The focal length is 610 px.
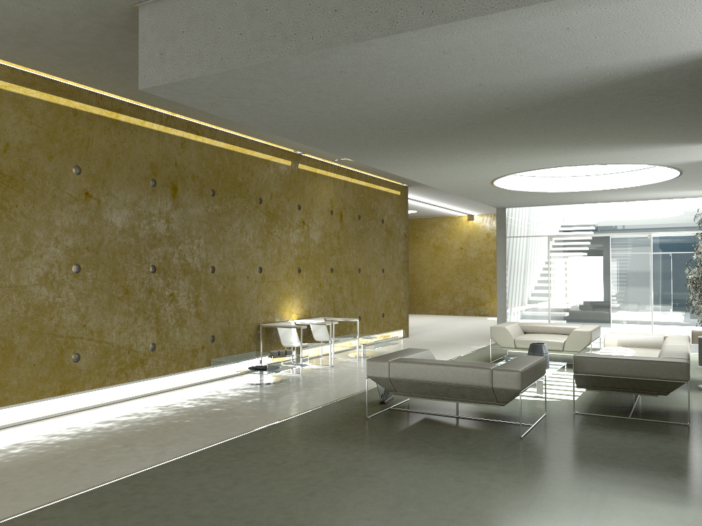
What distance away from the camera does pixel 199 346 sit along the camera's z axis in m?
7.66

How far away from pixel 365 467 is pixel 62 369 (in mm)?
3396

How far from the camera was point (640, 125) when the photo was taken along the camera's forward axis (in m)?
5.39

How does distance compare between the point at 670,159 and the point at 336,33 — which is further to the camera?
the point at 670,159

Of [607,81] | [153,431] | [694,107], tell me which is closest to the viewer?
[607,81]

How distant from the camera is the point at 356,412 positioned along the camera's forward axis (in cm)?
609

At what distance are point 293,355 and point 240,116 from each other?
3875 millimetres

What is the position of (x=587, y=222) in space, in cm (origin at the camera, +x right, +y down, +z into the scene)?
(442, -76, 1133)

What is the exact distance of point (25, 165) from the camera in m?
5.69

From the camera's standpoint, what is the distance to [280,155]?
364 inches

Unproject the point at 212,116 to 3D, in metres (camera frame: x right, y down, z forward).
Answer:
(-1.67, -1.77, 7.34)

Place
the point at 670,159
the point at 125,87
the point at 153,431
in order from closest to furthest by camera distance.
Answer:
the point at 153,431 < the point at 125,87 < the point at 670,159

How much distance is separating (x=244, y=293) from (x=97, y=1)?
4780mm

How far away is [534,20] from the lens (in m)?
3.15

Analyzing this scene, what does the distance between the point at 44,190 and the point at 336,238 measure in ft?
18.2

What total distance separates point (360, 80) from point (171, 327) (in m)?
4.34

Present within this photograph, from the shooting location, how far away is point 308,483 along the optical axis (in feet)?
13.2

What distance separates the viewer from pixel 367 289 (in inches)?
458

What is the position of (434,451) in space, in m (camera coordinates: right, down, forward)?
(0.65, 1.48, 4.77)

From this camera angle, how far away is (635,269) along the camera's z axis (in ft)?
35.7

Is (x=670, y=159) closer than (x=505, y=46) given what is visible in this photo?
No

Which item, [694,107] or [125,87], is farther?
[125,87]

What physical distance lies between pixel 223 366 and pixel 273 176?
2.91m
